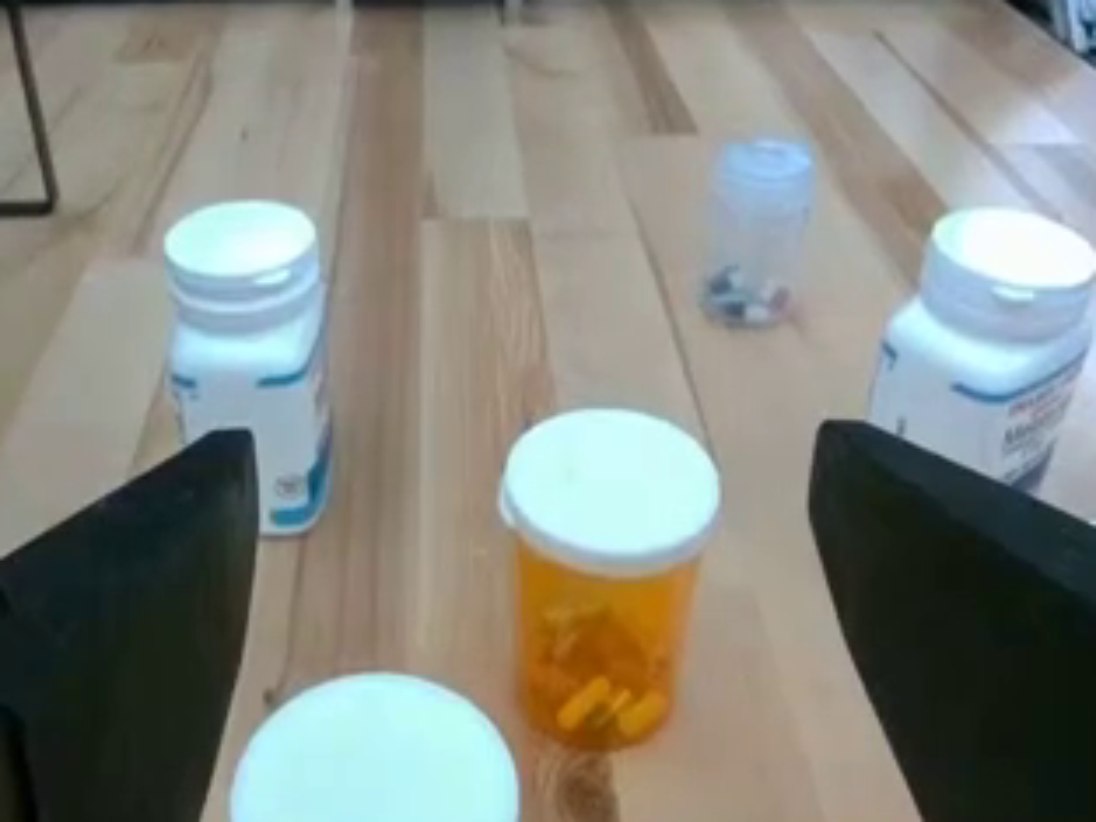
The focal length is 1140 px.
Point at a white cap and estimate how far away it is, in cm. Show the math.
Pixel: (372, 792)
Opposite edges: (232, 785), (516, 785)
Size in the image = 516 - 232 = 284 px
Actual size ≈ 4.4 cm
Depth = focal length * actual size / size in the image = 1140 * 4.4 / 284 = 17.7 cm
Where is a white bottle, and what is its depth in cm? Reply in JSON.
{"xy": [989, 337], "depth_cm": 27.5}
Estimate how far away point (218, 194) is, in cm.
49.3
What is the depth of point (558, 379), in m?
0.37
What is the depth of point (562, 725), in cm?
25.4
